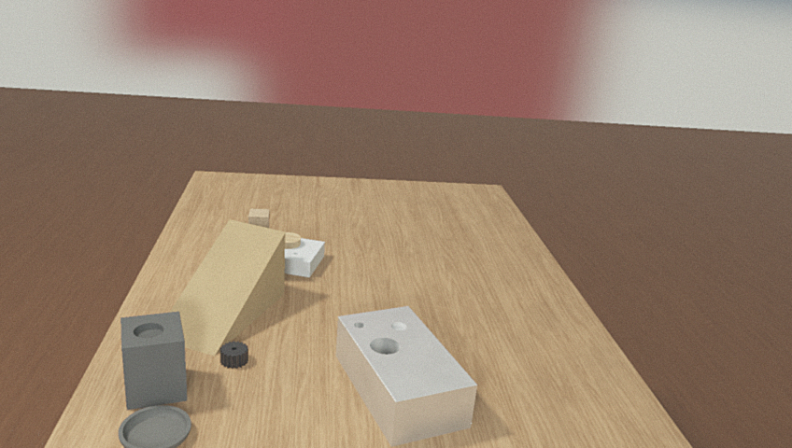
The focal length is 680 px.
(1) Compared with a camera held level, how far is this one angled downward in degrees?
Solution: 22
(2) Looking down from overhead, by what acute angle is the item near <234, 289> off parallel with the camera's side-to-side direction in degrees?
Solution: 70
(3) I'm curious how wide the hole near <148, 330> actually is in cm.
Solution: 3
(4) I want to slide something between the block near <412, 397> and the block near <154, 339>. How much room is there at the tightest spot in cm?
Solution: 18
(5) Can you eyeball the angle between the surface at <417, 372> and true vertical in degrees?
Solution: 90
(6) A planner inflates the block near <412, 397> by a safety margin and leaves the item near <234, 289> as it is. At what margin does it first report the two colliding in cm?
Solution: 13
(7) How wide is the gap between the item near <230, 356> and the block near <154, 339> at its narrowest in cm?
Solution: 4
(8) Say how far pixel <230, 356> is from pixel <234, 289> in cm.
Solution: 11
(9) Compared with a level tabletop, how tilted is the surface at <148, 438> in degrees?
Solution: 0
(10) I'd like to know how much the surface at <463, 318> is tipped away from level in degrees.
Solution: 0
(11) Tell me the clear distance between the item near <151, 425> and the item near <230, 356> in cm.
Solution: 9
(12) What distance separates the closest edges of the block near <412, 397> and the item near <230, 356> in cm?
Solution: 10
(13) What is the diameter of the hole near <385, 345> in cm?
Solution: 3
